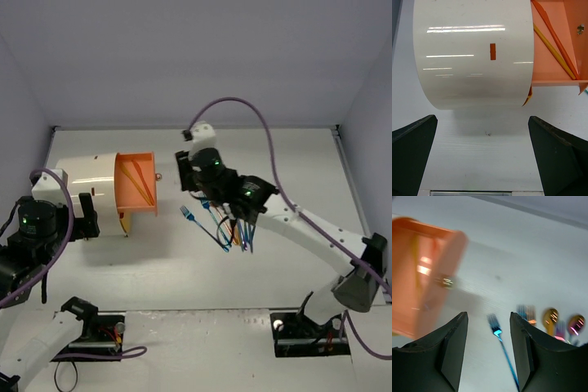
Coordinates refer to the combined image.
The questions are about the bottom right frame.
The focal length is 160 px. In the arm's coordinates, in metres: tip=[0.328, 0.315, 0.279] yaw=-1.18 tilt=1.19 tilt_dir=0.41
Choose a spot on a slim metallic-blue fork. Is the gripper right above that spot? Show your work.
Slim metallic-blue fork: at (495, 329)
Spot straight below the gripper: (494, 336)
Offset right in the image ≈ 0.004 m
Offset up in the image ≈ 0.019 m
Image right, in the arm's axes = (cos(yaw), sin(yaw)) = (cos(-1.18), sin(-1.18)) = (0.381, -0.925)
Image up, in the arm's axes = (-sin(yaw), cos(yaw)) = (0.925, 0.381)
Move = offset right × image right + offset up × image up = 0.004 × (0.381, -0.925) + 0.019 × (0.925, 0.381) = (0.019, 0.004) m
New position = tip + move = (0.328, 0.315) + (0.019, 0.004) = (0.347, 0.319) m
Length of the move = √(0.019² + 0.004²) = 0.019 m
Lined up (within 0.02 m)? 0.019 < 0.02, so yes
